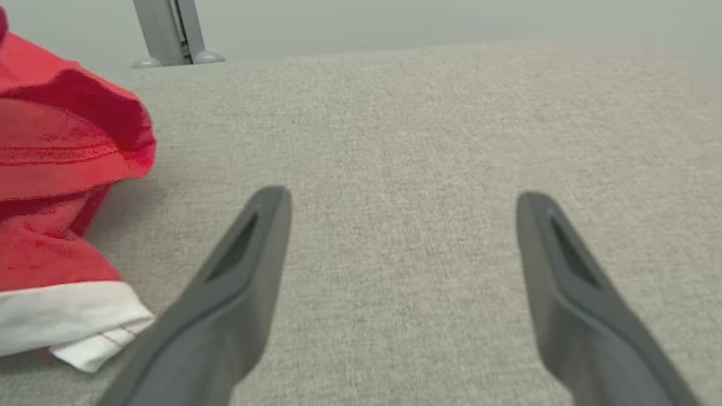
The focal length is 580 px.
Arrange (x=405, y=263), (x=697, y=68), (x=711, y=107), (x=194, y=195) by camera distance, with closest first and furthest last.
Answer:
(x=405, y=263) < (x=194, y=195) < (x=711, y=107) < (x=697, y=68)

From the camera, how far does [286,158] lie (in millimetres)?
283

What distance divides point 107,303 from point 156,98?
0.190m

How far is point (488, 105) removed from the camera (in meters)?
0.319

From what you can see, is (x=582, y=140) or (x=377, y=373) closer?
(x=377, y=373)

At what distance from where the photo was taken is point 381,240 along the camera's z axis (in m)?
0.235

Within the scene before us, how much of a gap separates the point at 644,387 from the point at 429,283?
0.149 m

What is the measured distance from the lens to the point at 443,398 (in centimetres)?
18.1

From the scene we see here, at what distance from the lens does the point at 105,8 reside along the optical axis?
2.093 ft

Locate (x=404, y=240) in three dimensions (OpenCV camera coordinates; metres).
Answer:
(0.018, 0.015, 0.234)

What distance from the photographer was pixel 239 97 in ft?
1.136

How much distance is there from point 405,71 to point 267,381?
0.778ft

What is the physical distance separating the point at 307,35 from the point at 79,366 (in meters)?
0.548

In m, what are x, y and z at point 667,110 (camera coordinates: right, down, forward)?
(0.174, -0.053, 0.310)

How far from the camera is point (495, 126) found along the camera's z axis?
0.981 feet

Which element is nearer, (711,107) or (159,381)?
(159,381)

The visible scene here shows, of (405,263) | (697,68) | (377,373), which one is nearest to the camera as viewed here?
(377,373)

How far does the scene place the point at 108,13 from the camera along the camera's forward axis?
2.104 feet

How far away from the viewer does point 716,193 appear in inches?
9.83

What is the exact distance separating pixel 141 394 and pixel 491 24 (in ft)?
2.197

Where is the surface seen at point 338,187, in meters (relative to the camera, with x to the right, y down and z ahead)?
(-0.010, -0.007, 0.262)

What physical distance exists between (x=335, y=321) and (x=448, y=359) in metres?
0.041
